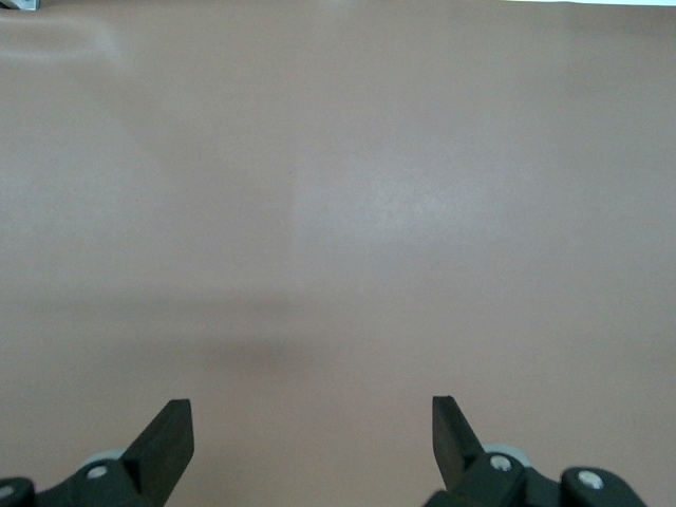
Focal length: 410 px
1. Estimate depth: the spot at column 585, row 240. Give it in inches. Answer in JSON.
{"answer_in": 26.0}
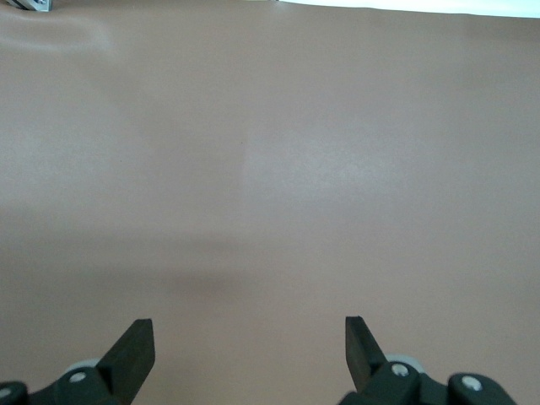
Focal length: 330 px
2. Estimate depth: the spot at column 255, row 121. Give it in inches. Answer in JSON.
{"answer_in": 25.9}
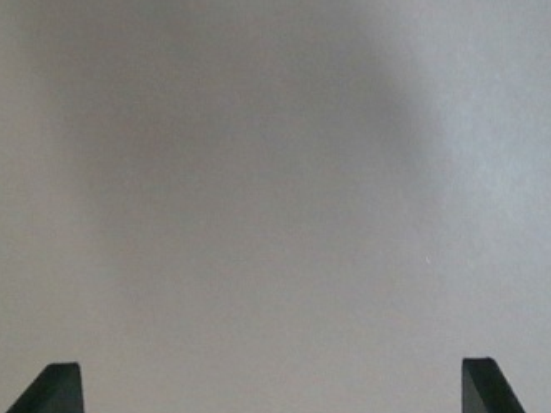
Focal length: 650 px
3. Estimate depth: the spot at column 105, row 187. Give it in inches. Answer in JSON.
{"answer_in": 22.1}
